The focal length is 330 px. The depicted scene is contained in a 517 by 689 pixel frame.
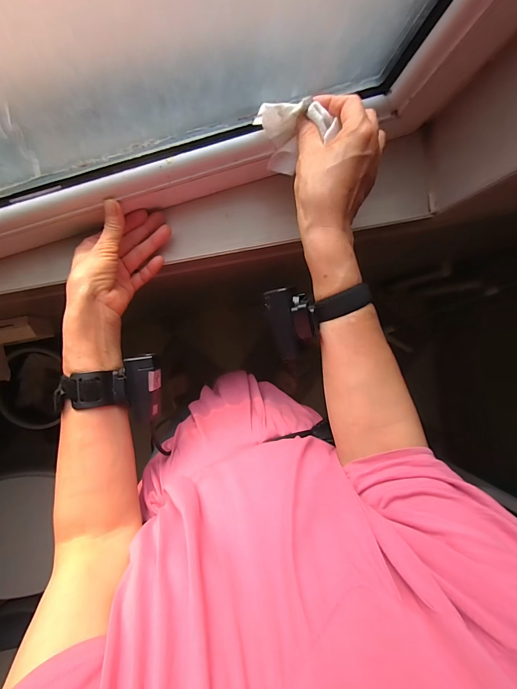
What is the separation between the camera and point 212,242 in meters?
0.410

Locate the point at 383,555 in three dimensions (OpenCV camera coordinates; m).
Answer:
(0.081, 0.141, 0.219)

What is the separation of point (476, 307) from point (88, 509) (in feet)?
4.076

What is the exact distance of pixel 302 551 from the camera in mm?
233

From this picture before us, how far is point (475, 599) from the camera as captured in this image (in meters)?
0.189

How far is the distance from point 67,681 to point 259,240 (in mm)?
426

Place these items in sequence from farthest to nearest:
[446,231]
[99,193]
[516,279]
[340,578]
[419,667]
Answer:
[446,231]
[516,279]
[99,193]
[340,578]
[419,667]

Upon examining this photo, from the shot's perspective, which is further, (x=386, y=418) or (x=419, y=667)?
(x=386, y=418)

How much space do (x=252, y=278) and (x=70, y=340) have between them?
0.899 meters

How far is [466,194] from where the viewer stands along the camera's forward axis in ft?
1.299

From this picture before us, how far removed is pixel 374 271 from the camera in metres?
1.404

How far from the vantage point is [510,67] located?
330 mm

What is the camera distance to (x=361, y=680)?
16.6 cm

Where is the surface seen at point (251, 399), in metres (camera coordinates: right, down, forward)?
(-0.014, 0.078, 0.446)

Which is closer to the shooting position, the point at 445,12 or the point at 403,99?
the point at 445,12

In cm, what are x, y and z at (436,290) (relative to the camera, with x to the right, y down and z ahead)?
(61.7, -18.6, 124.9)

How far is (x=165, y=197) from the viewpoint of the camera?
37.5 centimetres

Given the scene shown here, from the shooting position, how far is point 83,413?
0.300 meters

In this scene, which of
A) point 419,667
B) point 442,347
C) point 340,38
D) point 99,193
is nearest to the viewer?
point 419,667

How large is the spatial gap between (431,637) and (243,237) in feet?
1.281

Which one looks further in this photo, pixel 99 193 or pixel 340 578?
pixel 99 193

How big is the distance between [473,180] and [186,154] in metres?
0.304

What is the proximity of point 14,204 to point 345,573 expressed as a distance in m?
0.427
